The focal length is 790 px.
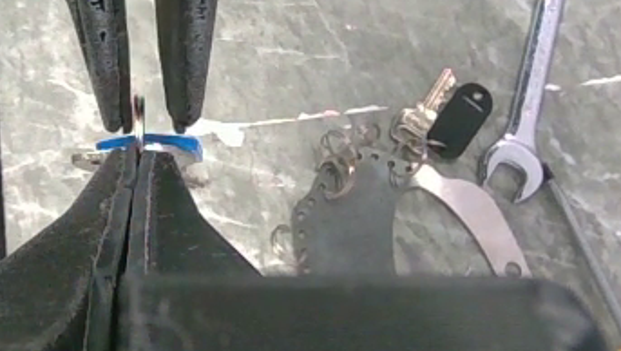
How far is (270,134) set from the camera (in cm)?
44.2

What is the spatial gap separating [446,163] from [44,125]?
0.224m

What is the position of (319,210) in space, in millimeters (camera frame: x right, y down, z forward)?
(3, 18, 439)

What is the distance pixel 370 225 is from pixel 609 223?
129 mm

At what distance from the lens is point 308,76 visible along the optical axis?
0.450 metres

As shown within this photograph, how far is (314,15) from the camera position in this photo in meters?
0.456

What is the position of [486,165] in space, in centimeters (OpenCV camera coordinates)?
(9.3, -0.7, 45.3)

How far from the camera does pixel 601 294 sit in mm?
455

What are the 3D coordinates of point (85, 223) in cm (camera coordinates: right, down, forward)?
(-2.9, 0.6, 10.1)

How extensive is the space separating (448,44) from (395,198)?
3.76 inches

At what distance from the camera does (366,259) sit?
438 mm

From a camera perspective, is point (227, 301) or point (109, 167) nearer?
point (227, 301)

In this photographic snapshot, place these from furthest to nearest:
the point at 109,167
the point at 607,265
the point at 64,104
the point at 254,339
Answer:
the point at 607,265 → the point at 64,104 → the point at 109,167 → the point at 254,339

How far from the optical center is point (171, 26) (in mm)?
140

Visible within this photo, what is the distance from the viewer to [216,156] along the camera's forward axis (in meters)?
0.435

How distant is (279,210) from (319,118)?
57 millimetres

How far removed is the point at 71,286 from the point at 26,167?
36.2 cm

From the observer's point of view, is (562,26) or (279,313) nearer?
(279,313)

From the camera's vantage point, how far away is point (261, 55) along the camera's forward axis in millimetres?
448

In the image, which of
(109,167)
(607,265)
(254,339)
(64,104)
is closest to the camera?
(254,339)

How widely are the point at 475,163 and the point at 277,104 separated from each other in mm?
113

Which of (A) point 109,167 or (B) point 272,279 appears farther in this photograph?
(A) point 109,167

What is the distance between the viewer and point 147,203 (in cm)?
10.9
